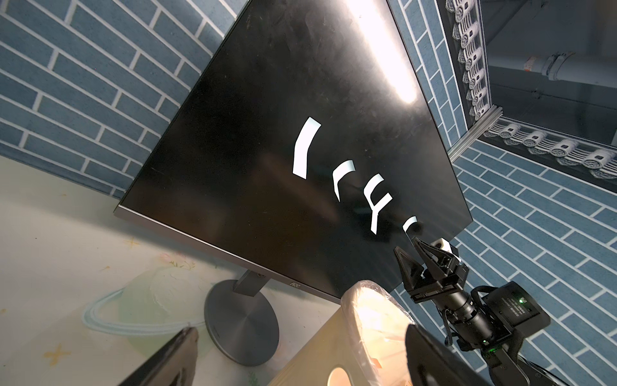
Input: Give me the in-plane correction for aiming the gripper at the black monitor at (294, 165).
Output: 10 mm left, then 2 mm up.
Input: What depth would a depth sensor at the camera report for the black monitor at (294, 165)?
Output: Approx. 291 mm.
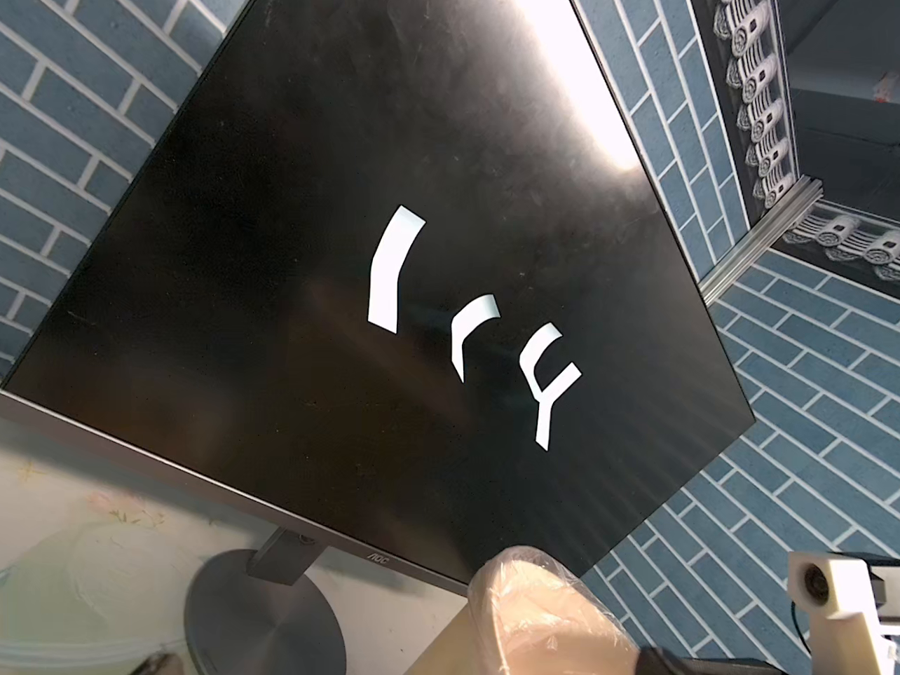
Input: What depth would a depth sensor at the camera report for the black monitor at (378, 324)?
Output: Approx. 312 mm.
